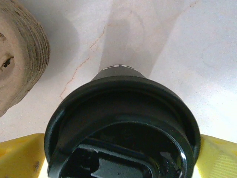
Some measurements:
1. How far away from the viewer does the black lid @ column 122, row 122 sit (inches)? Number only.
2.6
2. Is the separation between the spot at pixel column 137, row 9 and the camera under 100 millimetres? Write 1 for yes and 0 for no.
0
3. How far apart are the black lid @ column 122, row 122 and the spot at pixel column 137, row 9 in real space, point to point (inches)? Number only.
5.3
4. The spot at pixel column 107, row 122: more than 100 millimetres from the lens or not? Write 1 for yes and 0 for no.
0
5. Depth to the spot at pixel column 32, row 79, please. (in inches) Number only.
4.4
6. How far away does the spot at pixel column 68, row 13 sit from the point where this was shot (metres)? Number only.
0.154
